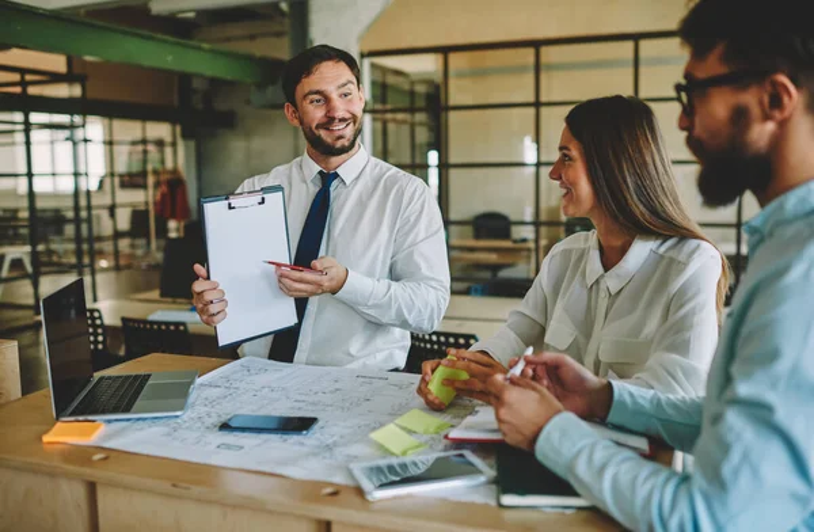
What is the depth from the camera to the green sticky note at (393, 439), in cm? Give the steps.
Edge pixels: (369, 435), (424, 445)
Actual size parallel to the image plane ≈ 12.4 cm
Size in the image = √((424 − 369)² + (445 − 435)²) = 56 px
Focal length ≈ 720 px
Distance from the camera = focal length × actual size ÷ size in the image = 720 × 12.4 ÷ 56 = 159.4 cm
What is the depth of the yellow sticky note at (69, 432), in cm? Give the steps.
Edge pixels: (46, 432), (100, 432)
Actual size parallel to the image plane ≈ 12.8 cm
Size in the image = 100 − 46 = 54 px
Distance from the camera = focal length × actual size ÷ size in the image = 720 × 12.8 ÷ 54 = 170.7 cm
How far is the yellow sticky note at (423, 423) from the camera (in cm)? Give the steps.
Edge pixels: (394, 420), (451, 425)
Actual size parallel to the image plane ≈ 13.4 cm
Size in the image = √((451 − 394)² + (425 − 420)²) = 57 px
Distance from the camera = focal length × actual size ÷ size in the image = 720 × 13.4 ÷ 57 = 169.3 cm
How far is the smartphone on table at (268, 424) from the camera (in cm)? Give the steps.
Edge pixels: (221, 422), (314, 425)
Actual size parallel to the image plane ≈ 21.9 cm
Size in the image = √((314 − 221)² + (425 − 422)²) = 93 px
Distance from the camera = focal length × actual size ÷ size in the image = 720 × 21.9 ÷ 93 = 169.5 cm
